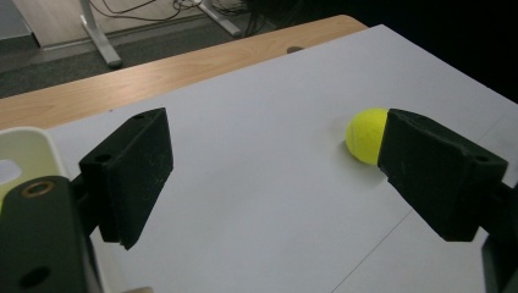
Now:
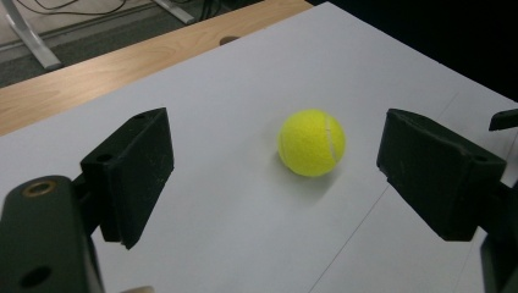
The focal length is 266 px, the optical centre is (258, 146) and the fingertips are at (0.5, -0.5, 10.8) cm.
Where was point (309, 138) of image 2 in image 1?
[378, 129]
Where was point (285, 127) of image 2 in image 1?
[355, 120]
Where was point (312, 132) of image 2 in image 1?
[381, 124]
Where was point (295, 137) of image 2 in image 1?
[365, 127]
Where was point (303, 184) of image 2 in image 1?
[365, 171]
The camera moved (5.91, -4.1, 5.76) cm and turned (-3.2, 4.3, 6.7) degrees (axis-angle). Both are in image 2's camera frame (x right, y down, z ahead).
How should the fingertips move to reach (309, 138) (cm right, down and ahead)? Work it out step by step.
In image 1: (378, 129)
Lens distortion: small
Without the rotation = (378, 129) rotated by (3.2, -4.3, -6.7) degrees = (352, 102)
Parallax in x = 352 - 309 = 43 px
Pixels from centre = 352 - 258 = 94 px
Depth = (focal length * move right - pixels from centre * move ahead) / parallax = (266 * 5.91 - 94 * 5.76) / 43 = (1572.06 - 541.44) / 43 = 1030.62 / 43 = 24.0 cm
Right of the camera = (x - centre x) * depth / focal length = (309 - 258) * 24.0 / 266 = 4.6 cm
Down from the camera = (y - centre y) * depth / focal length = (138 - 146) * 24.0 / 266 = -0.7 cm
Offset = (right, down, depth) - fingertips = (4.6, -0.7, 24.0) - (0.5, -0.5, 10.8) = (4.1, -0.2, 13.2) cm
Between the fingers? no
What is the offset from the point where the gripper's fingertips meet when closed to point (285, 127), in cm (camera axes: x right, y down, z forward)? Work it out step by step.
In image 1: (355, 120)
Lens distortion: small
Without the rotation = (355, 120) rotated by (3.2, -4.3, -6.7) degrees = (329, 96)
Parallax in x = 329 - 285 = 44 px
Pixels from centre = 329 - 258 = 71 px
Depth = (focal length * move right - pixels from centre * move ahead) / parallax = (266 * 5.91 - 71 * 5.76) / 44 = (1572.06 - 408.96) / 44 = 1163.1 / 44 = 26.4 cm
Right of the camera = (x - centre x) * depth / focal length = (285 - 258) * 26.4 / 266 = 2.7 cm
Down from the camera = (y - centre y) * depth / focal length = (127 - 146) * 26.4 / 266 = -1.9 cm
Offset = (right, down, depth) - fingertips = (2.7, -1.9, 26.4) - (0.5, -0.5, 10.8) = (2.2, -1.4, 15.6) cm
Between the fingers? no
